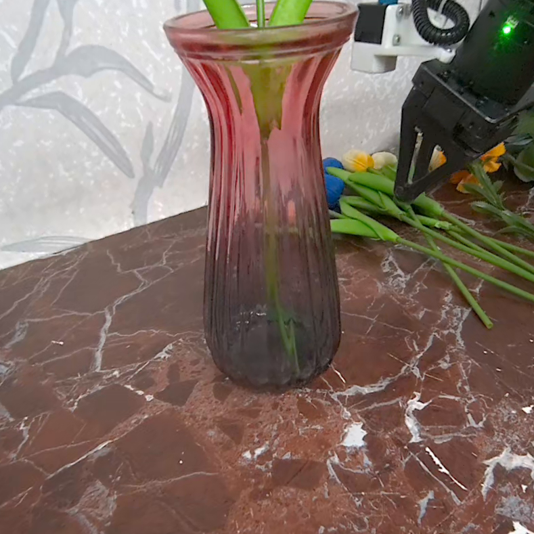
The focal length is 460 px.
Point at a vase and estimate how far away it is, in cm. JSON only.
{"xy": [260, 72], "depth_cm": 21.8}
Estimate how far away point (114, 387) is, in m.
0.35
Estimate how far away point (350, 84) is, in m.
0.67
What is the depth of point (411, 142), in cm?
36.5
